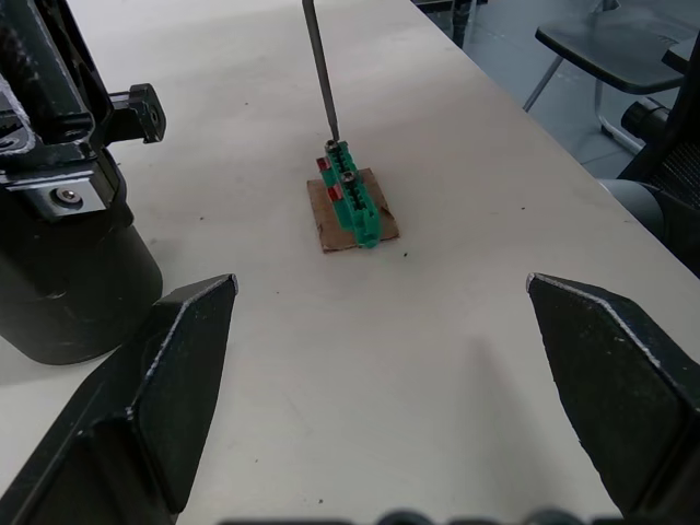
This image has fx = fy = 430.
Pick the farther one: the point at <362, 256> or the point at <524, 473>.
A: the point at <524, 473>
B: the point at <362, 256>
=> B
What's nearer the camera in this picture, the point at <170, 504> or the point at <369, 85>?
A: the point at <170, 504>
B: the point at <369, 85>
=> A
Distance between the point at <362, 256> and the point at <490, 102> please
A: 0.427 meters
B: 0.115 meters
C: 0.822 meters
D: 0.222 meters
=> B
